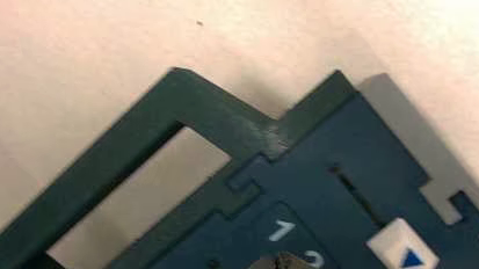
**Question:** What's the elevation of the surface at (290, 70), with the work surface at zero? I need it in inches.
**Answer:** around 0.0 in

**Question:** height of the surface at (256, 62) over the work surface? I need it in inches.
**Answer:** around 0.0 in

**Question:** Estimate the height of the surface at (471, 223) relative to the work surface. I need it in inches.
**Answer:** around 3.5 in

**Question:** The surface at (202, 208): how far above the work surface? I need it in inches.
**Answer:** around 3.5 in

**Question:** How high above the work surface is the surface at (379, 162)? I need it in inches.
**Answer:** around 3.5 in

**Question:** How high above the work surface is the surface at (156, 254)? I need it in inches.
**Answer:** around 3.5 in

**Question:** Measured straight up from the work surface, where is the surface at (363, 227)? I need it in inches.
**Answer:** around 3.5 in

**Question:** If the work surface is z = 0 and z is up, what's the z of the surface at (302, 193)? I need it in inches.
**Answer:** around 3.5 in

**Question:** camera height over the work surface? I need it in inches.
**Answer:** around 10.1 in

